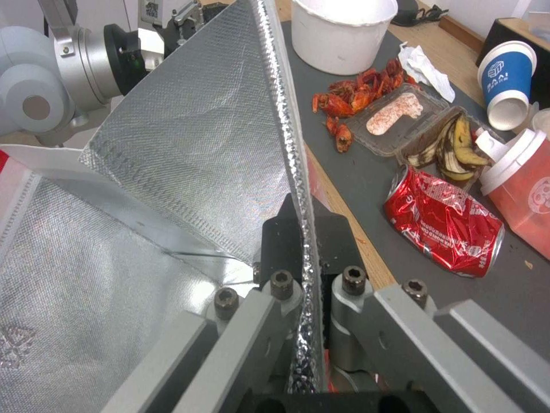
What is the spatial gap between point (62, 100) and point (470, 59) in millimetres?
858

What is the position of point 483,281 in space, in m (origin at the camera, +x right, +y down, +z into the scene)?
(0.253, 0.066, 0.336)

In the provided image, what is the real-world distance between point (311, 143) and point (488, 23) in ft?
2.07

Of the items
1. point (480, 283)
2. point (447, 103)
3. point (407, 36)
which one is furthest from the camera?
point (407, 36)

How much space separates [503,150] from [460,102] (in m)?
0.21

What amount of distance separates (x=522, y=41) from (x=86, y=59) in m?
0.78

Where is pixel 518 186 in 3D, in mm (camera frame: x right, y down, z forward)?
(323, -22, 366)

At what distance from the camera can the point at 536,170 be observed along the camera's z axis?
1.167 ft

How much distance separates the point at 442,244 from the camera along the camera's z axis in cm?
34.2

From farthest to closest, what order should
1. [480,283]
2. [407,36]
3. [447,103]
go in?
[407,36], [447,103], [480,283]

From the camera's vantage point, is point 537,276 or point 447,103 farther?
point 447,103

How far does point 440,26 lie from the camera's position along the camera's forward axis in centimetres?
77.9

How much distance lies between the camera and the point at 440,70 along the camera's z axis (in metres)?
0.64

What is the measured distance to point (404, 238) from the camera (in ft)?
1.19

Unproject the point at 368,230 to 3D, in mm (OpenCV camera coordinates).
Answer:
(121, 21, 362)

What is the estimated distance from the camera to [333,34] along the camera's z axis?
51.0 centimetres

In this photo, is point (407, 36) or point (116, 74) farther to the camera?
point (407, 36)

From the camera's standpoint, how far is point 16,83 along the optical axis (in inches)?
12.89

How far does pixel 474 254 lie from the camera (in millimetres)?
324

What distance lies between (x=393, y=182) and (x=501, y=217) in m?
0.16

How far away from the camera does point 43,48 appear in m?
0.33

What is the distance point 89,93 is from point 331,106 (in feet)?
1.18
